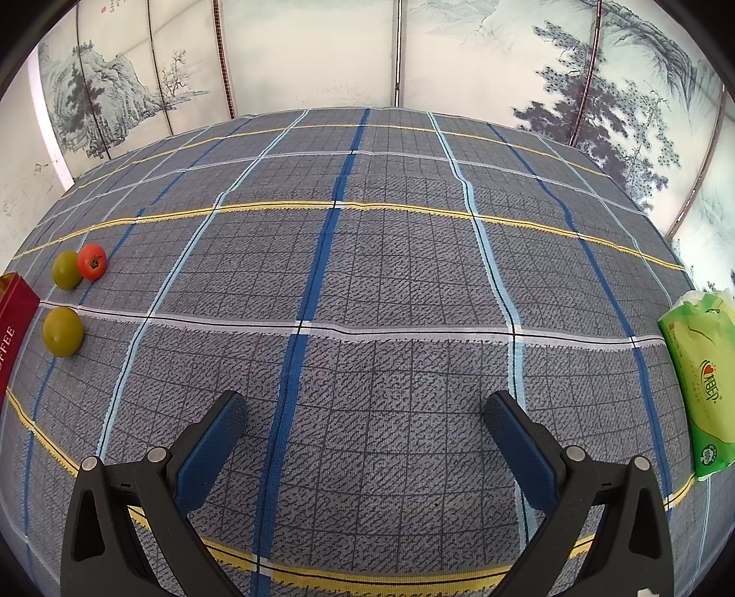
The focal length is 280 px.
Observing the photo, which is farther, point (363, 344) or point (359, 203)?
point (359, 203)

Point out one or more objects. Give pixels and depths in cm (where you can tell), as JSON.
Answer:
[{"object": "blue-grey plaid cloth", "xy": [367, 285], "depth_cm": 14.9}, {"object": "green tissue pack", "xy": [703, 380]}]

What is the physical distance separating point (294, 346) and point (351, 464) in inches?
2.33

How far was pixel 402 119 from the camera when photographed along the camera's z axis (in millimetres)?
347

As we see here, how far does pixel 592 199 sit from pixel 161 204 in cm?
48.2

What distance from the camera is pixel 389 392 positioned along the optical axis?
0.376 feet

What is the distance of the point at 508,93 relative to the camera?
18.95 inches

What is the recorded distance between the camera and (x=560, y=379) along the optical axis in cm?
11.5

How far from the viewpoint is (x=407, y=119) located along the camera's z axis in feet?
1.13

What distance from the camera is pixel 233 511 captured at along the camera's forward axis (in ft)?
0.27

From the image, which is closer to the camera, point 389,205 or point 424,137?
point 389,205

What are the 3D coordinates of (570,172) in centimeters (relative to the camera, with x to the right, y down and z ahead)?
(28.4, -19.4, 28.0)

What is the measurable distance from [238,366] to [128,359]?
0.08 metres

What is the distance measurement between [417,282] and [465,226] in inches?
2.72

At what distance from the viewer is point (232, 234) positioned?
18.0cm

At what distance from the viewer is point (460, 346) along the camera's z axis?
0.13 m

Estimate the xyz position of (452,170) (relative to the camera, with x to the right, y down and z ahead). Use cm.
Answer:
(8.2, -13.5, 23.7)

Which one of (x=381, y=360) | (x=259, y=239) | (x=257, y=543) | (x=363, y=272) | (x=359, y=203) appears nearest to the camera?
(x=257, y=543)
